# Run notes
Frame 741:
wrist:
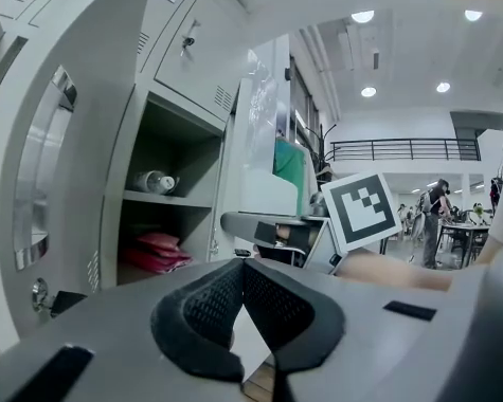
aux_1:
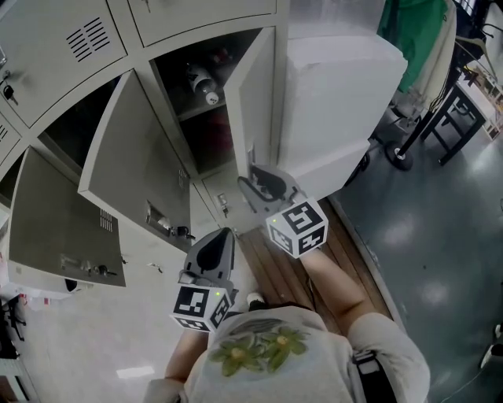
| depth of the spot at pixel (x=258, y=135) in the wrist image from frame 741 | 74.5 centimeters |
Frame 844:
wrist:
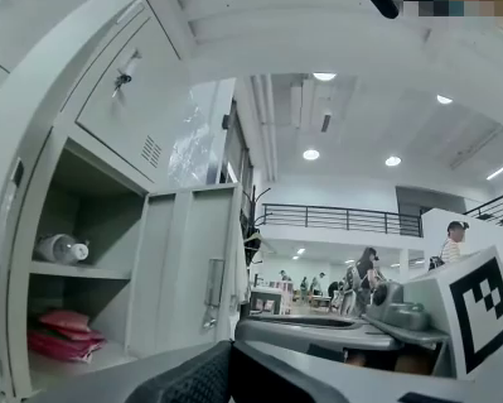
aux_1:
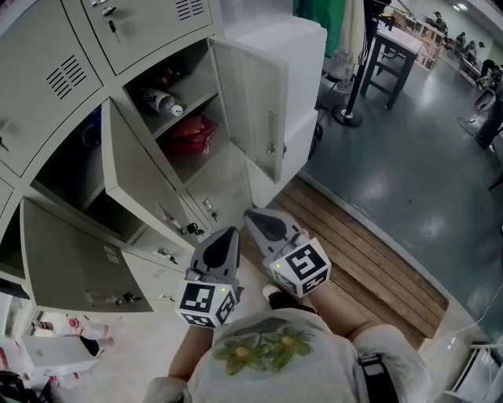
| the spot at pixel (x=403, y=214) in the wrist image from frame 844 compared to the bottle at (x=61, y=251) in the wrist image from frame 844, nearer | the bottle at (x=61, y=251) in the wrist image from frame 844 |
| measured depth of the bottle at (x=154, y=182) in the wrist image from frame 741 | 35.5 centimeters |
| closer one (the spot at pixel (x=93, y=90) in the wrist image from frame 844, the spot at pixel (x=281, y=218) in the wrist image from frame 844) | the spot at pixel (x=93, y=90) in the wrist image from frame 844 |
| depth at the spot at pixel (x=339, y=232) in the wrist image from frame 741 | 13.3 centimeters |
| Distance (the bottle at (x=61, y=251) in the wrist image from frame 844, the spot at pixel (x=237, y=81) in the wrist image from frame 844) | 423.9 centimeters |
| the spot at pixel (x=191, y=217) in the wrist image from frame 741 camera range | 56.7 centimeters |
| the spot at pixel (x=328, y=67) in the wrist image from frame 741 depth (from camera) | 334.6 centimeters |
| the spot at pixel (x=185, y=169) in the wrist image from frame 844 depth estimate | 81.4 centimeters |
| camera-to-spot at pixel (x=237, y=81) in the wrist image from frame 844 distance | 368.6 centimeters |
